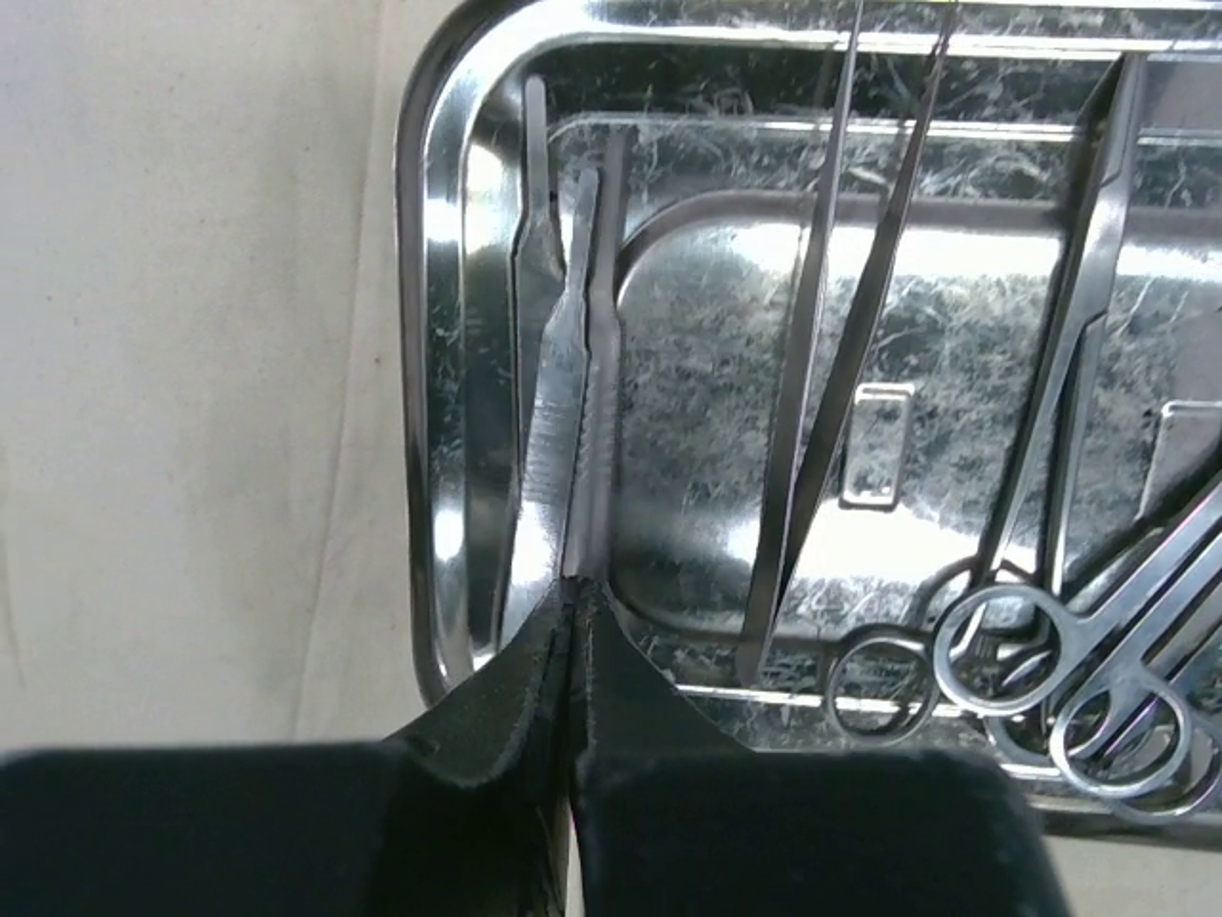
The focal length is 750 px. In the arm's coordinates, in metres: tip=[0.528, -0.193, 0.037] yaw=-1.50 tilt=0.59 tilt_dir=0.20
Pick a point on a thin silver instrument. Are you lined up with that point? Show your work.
Thin silver instrument: pixel (554, 440)
Going straight down, the gripper lands at: (587, 572)
Gap right in the image ~ -0.006 m
Gap up in the image ~ 0.028 m
Image right, in the arm's axes = (cos(yaw), sin(yaw)) = (cos(-1.50), sin(-1.50)) = (0.071, -0.997)
Image up, in the arm's axes = (-sin(yaw), cos(yaw)) = (0.997, 0.071)
Move = gap right * image right + gap up * image up = -0.006 * (0.071, -0.997) + 0.028 * (0.997, 0.071) = (0.027, 0.008) m
Goal = tip + move = (0.528, -0.193) + (0.027, 0.008) = (0.555, -0.185) m
Length of the move = sqrt(0.027**2 + 0.008**2) = 0.028 m
Lined up (within 0.02 m)? 0.028 >= 0.02, so no
